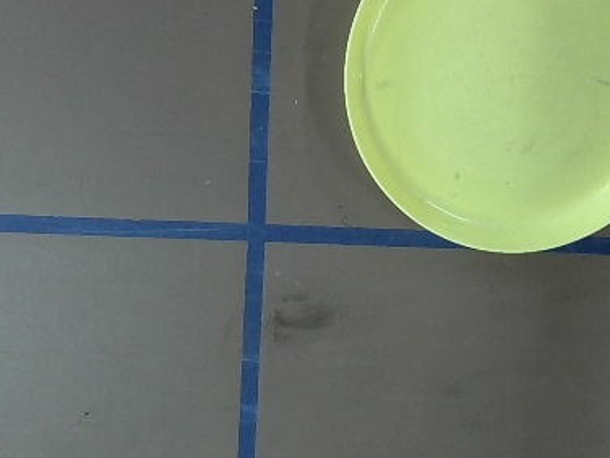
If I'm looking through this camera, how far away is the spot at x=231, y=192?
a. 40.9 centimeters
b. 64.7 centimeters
a

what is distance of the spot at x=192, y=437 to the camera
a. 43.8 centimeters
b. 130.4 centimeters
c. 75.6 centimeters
a

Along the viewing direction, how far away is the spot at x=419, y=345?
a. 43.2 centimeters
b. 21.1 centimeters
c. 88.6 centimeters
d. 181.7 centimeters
a

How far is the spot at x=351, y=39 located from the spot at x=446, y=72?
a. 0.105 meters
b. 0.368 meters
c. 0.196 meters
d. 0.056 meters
d

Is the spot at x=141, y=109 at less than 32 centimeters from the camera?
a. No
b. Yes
a

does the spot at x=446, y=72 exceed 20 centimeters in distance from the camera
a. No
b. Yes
b

